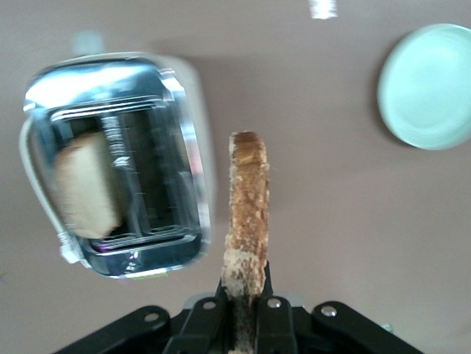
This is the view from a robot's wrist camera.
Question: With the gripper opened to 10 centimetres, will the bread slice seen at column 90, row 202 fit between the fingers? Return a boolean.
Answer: True

